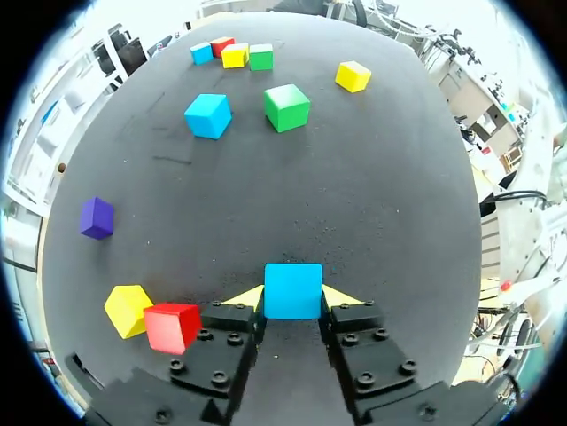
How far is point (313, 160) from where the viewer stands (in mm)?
150

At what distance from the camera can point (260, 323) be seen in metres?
0.08

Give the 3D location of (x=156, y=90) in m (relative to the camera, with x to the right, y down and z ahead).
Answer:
(-0.205, -0.190, 0.176)

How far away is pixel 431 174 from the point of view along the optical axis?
15.9 cm

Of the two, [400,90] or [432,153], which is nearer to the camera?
[432,153]

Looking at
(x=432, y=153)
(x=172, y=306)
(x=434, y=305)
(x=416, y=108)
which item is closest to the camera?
(x=172, y=306)

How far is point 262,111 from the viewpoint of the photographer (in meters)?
0.16

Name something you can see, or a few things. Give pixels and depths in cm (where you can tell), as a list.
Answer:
- red cube (173, 325): 8.0 cm
- yellow cube (126, 310)
- blue cube (292, 289): 9.4 cm
- purple cube (96, 218)

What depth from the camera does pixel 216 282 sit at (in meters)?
0.12

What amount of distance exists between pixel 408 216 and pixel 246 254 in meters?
0.14

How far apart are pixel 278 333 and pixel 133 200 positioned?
0.17 meters

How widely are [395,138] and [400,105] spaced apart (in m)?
0.08

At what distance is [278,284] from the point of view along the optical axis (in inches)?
3.75

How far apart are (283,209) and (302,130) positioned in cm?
7.8

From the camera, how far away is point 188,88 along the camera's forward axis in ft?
0.57

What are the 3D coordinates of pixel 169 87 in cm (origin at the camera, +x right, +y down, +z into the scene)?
(-17.8, -18.8, 17.7)

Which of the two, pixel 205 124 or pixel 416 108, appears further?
pixel 416 108

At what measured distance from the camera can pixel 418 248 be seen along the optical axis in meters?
0.13
